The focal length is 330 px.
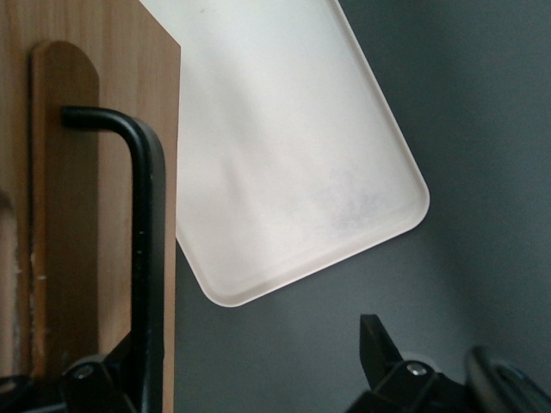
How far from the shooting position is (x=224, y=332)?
0.387 meters

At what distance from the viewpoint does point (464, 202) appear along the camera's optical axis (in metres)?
0.344

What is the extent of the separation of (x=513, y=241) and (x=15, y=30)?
414 millimetres

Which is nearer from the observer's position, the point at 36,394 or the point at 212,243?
the point at 36,394

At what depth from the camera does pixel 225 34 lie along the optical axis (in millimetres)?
358

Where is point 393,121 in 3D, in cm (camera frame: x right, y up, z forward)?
(11.7, 8.8, 34.0)

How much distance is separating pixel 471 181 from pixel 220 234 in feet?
0.898

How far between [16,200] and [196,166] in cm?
27.7

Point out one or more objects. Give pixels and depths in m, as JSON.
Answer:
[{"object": "black handle bar", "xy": [149, 259], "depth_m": 0.108}]

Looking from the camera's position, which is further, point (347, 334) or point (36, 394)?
point (347, 334)

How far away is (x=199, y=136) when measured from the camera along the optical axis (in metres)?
0.370

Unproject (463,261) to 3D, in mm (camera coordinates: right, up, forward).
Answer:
(195, -58, 349)

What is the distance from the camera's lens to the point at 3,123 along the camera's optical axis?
96 mm

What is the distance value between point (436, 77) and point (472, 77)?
3.5cm

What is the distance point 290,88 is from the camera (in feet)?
1.165

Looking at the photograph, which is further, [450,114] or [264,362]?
[264,362]

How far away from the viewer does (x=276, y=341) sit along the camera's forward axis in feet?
1.248

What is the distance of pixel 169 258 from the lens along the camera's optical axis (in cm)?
21.3
